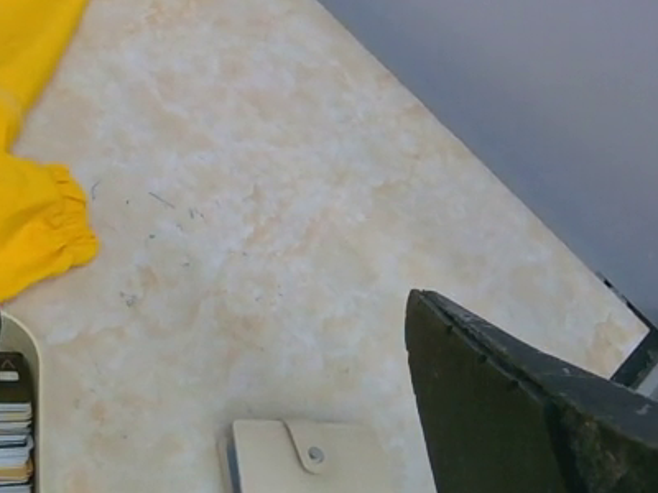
does the card holder at (313,483) sit closer to the lens than the grey wall at (609,20) does
yes
Compare the depth of the beige tray at (33,446) and the worktop at (280,201). Which is farther?
the worktop
Is the point at (362,0) farther from the camera than the point at (178,314)?
yes
Quick one: depth of the point at (40,204)? Measure in mm.
449mm
